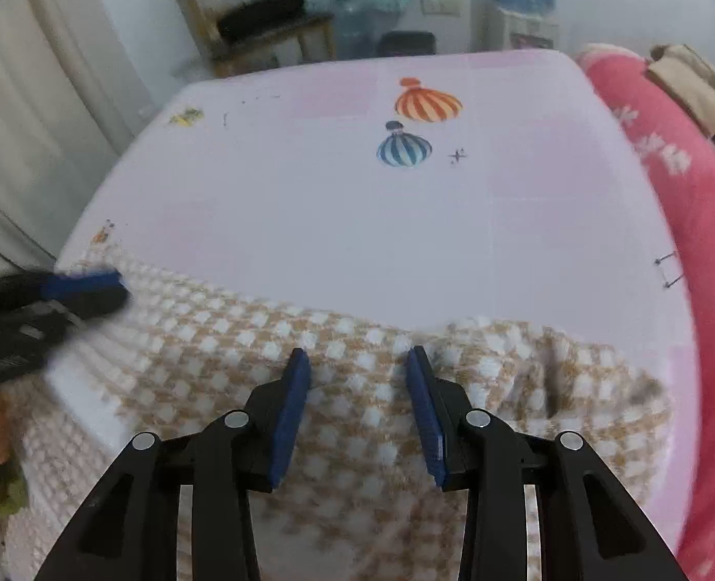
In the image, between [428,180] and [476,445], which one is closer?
[476,445]

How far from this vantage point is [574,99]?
200 mm

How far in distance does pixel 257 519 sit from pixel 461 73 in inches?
14.84

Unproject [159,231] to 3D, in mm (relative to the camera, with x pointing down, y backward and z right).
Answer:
(-45, -218, -160)

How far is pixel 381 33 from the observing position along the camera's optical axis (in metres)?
1.109

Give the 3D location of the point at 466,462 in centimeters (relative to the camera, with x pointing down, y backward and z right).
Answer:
(4.2, -6.7, 2.6)

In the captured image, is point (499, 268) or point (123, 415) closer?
point (123, 415)

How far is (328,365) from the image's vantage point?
122mm

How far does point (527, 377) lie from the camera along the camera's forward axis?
104mm

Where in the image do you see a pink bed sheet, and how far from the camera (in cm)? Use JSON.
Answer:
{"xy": [354, 235], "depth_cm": 18.4}

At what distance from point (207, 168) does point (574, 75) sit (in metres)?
0.382

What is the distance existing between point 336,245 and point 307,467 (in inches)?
4.76

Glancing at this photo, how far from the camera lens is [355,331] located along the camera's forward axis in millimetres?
131

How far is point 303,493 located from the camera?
0.098m

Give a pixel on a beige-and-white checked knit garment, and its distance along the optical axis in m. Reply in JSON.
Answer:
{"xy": [207, 358], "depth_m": 0.131}

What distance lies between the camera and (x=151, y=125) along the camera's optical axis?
0.326 m

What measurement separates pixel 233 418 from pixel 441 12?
1.663m

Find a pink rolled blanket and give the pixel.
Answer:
(704, 213)

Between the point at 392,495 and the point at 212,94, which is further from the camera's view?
the point at 212,94

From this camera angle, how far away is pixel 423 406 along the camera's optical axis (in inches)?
3.54
